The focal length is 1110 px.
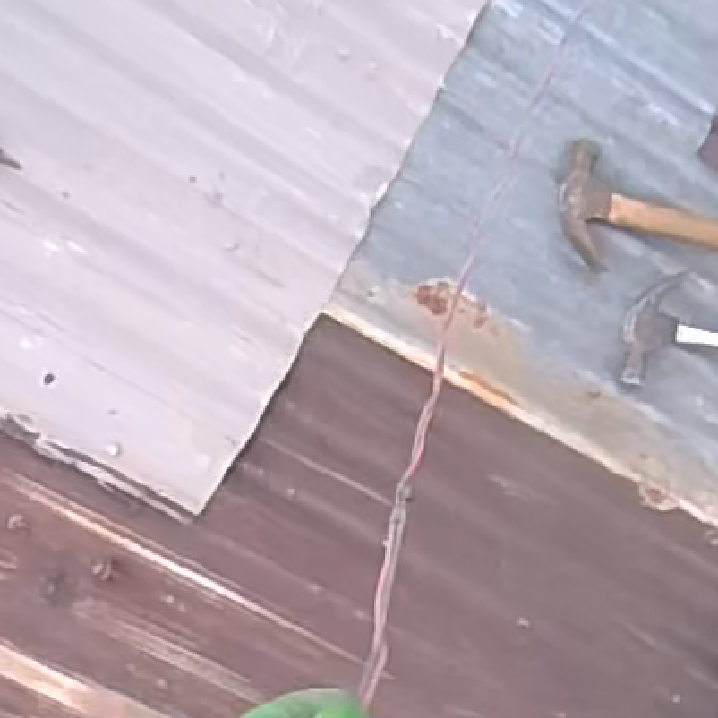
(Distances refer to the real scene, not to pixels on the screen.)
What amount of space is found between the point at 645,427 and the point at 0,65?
29.55 inches

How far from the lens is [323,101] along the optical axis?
1.17 meters

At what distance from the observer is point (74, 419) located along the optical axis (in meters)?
1.10

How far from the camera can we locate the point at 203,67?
1146 millimetres

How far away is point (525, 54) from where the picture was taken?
3.900ft

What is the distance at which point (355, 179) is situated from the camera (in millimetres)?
1163

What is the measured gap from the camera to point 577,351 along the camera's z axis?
119.5 cm

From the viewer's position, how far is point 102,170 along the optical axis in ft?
3.68

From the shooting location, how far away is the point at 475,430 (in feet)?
3.87

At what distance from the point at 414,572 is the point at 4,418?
1.432 ft

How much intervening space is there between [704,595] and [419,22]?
0.70 meters

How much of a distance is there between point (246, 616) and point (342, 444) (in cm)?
20.4

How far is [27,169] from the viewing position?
110.8 centimetres

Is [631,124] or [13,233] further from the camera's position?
[631,124]

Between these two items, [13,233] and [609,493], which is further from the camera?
[609,493]

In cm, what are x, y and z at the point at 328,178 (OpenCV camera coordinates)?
(-3.0, -18.4, 115.7)

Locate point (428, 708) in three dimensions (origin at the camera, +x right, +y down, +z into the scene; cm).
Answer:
(7.4, 37.2, 116.3)

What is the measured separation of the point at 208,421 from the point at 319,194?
10.13 inches

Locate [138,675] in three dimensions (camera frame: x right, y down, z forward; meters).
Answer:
(-0.221, 0.319, 1.118)

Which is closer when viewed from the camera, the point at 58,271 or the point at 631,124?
the point at 58,271

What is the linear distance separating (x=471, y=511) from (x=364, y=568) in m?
0.13
